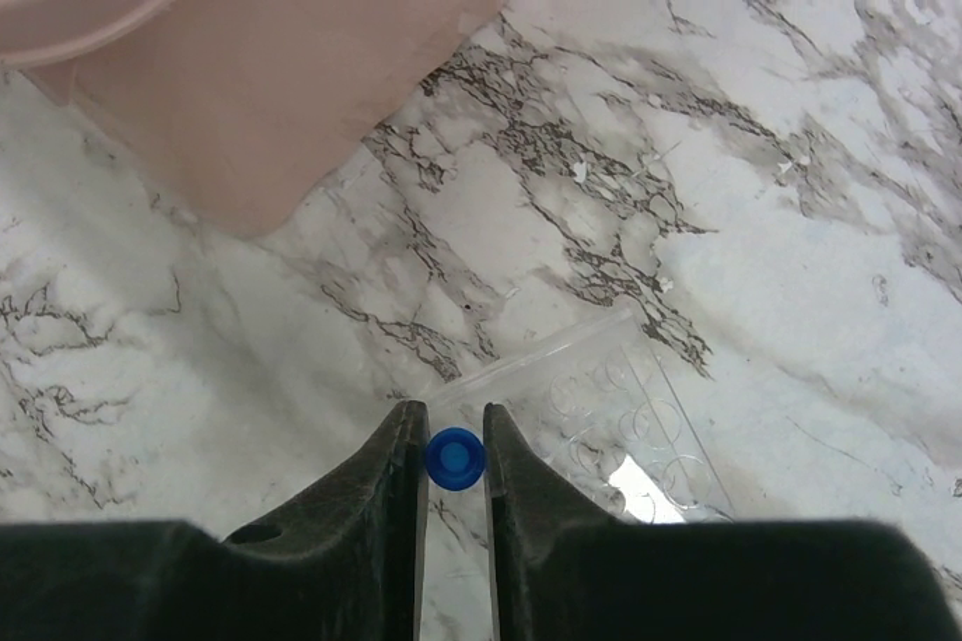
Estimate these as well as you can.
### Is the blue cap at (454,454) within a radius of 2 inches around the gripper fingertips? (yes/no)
yes

